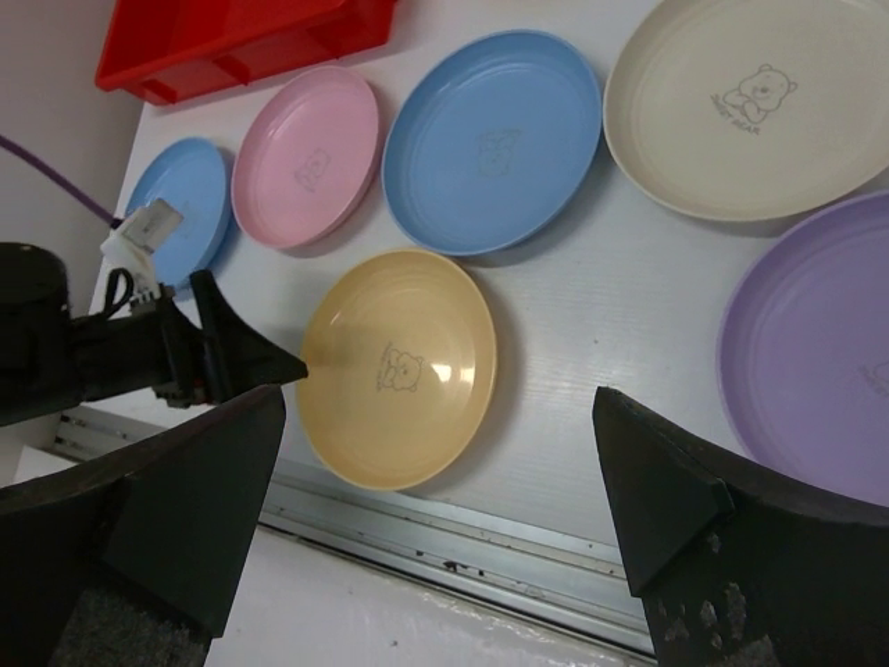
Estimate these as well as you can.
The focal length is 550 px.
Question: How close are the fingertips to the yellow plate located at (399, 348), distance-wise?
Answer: 12.7 in.

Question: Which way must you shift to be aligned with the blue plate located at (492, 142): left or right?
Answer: Right.

